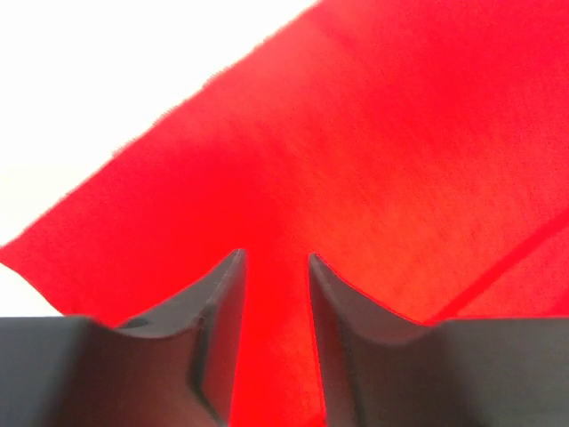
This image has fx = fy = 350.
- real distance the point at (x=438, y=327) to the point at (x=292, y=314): 23 cm
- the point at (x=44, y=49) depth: 20 cm
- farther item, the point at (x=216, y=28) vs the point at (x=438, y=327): The point at (x=216, y=28)
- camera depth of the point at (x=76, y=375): 4 cm
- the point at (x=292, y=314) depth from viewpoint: 26 cm
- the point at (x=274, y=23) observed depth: 21 cm
